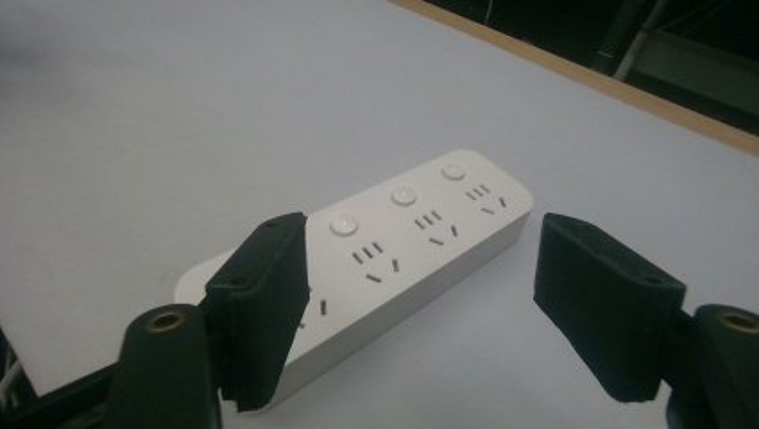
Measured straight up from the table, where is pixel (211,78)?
approximately 0.0 inches
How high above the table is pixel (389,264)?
approximately 1.3 inches
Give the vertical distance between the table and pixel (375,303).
approximately 1.3 inches
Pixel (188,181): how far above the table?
approximately 0.0 inches
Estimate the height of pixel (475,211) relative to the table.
approximately 1.3 inches
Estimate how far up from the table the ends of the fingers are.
approximately 4.0 inches
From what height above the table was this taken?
approximately 7.4 inches
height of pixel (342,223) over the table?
approximately 1.3 inches
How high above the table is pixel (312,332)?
approximately 1.3 inches
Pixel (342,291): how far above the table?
approximately 1.3 inches
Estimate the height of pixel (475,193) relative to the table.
approximately 1.3 inches
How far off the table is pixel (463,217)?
approximately 1.3 inches
